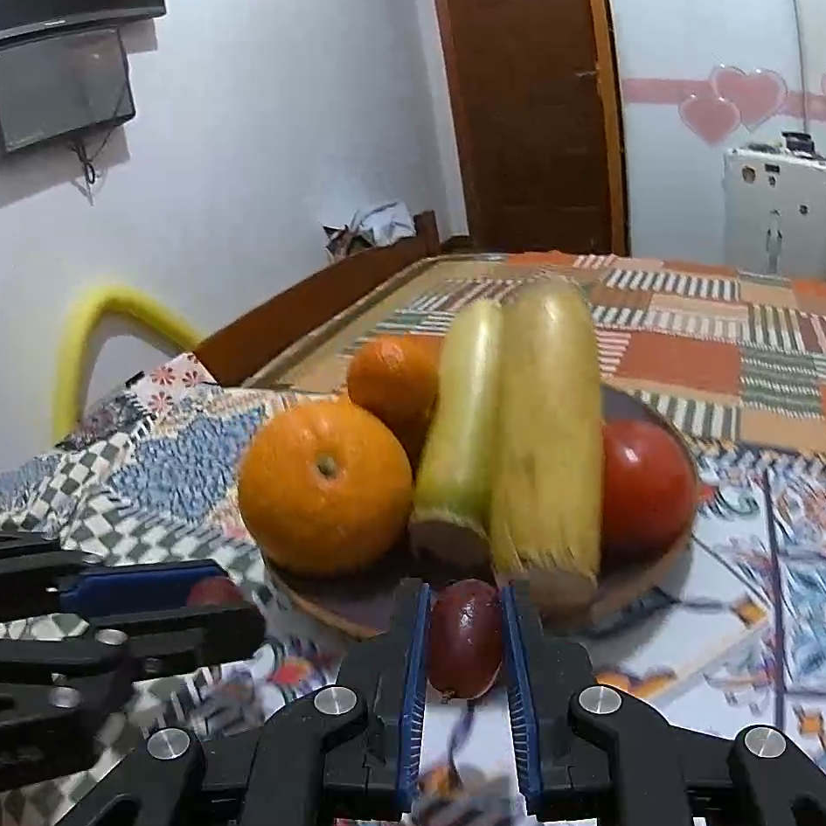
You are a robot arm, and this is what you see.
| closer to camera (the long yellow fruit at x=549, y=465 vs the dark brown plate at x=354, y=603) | long yellow fruit |
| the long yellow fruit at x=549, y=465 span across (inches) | 1.3 |
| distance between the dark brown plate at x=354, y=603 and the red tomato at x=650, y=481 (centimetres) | 11.6 |
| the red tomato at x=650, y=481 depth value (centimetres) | 18.0 |
